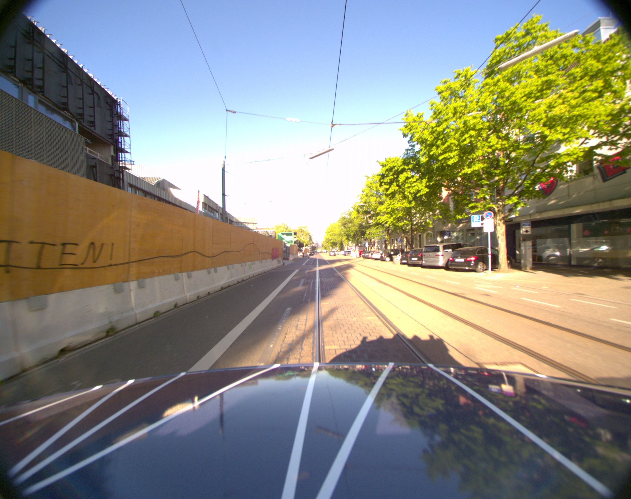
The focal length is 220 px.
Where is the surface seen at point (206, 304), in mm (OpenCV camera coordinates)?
(-3758, 1801, 7572)

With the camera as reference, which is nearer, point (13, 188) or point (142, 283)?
point (13, 188)

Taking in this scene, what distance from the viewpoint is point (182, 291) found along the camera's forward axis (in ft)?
23.0

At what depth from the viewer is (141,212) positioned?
5395 millimetres

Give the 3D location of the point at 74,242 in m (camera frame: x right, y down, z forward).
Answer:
(-4.28, -0.16, 3.93)

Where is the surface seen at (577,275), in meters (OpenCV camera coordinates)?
(13.37, 1.23, 11.36)

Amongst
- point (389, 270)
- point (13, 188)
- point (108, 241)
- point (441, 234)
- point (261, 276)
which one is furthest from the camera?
point (441, 234)

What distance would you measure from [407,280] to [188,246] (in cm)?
1039

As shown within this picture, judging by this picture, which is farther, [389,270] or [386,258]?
[386,258]

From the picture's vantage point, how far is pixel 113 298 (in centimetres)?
464

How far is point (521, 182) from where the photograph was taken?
1350 cm

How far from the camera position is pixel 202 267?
8285 mm

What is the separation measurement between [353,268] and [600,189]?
1553cm

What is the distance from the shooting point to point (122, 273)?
4912 millimetres

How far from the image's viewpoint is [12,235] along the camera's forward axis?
3.09 metres

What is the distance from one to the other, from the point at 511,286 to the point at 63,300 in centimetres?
1435

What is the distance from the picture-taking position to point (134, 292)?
5187 millimetres

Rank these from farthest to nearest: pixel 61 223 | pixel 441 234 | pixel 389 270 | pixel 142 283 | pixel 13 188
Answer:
pixel 441 234
pixel 389 270
pixel 142 283
pixel 61 223
pixel 13 188

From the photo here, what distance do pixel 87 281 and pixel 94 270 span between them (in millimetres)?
240

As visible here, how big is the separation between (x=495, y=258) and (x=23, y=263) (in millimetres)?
16541

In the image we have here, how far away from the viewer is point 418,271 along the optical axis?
17.5 meters

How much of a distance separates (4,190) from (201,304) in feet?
17.6

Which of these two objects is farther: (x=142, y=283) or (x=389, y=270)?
(x=389, y=270)
